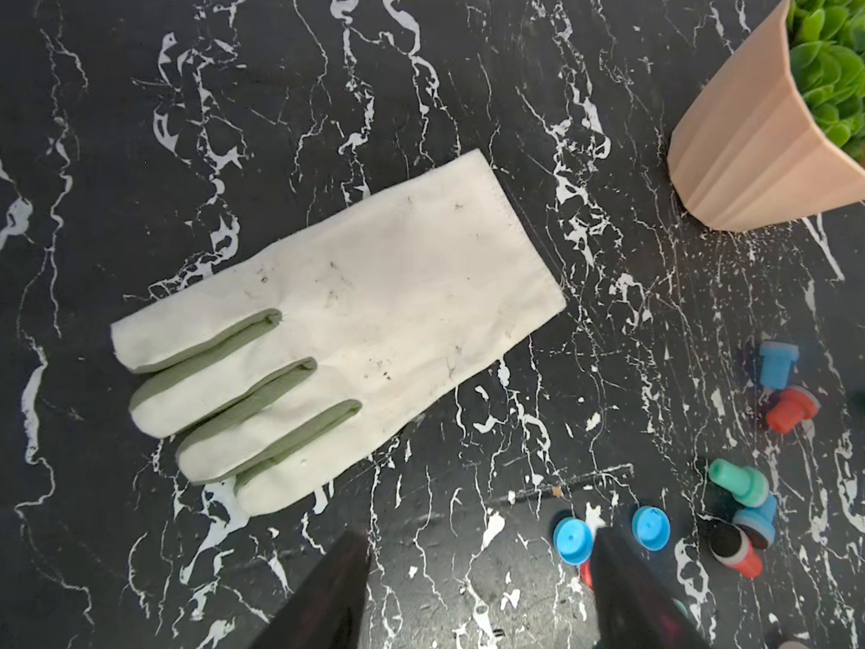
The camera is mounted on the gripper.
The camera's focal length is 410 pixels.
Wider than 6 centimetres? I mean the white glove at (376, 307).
yes
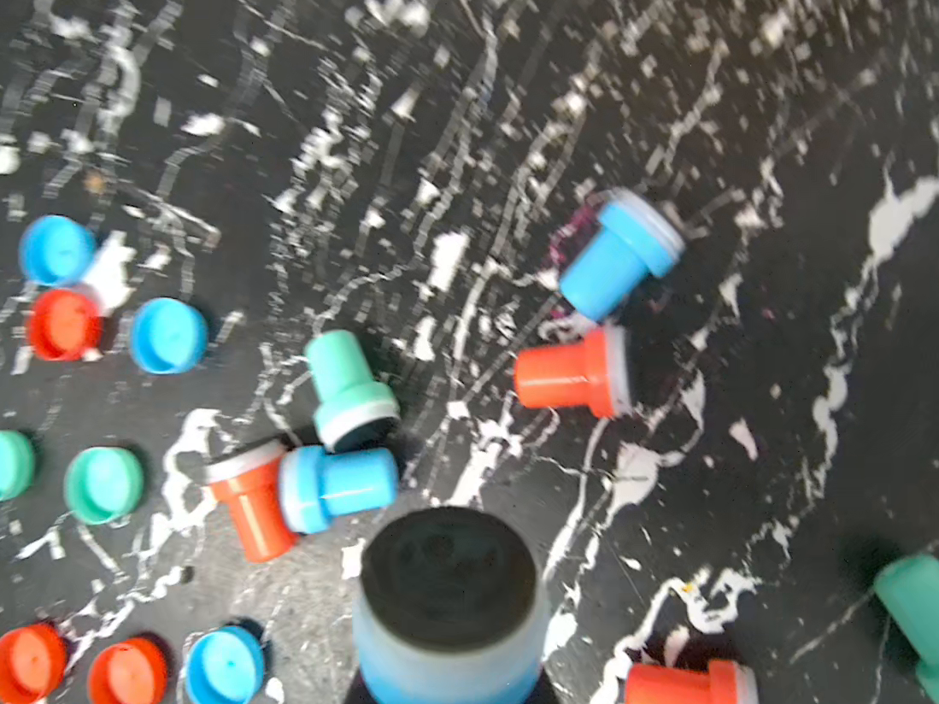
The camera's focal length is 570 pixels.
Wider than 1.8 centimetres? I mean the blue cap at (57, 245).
yes
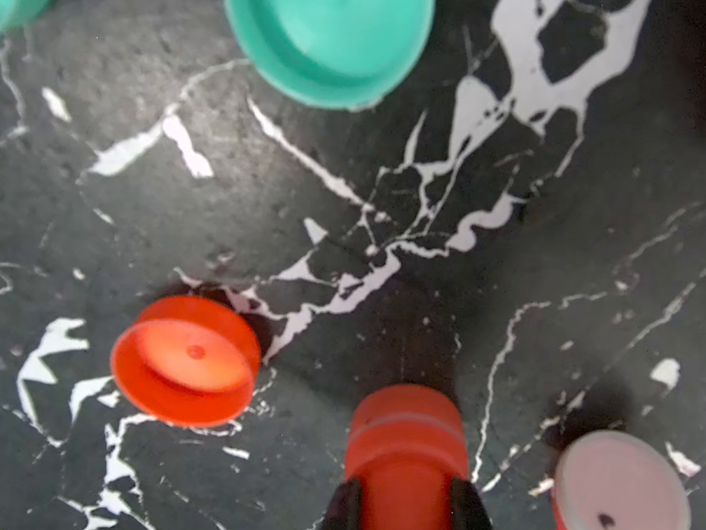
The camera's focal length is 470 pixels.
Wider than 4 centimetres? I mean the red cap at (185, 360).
no
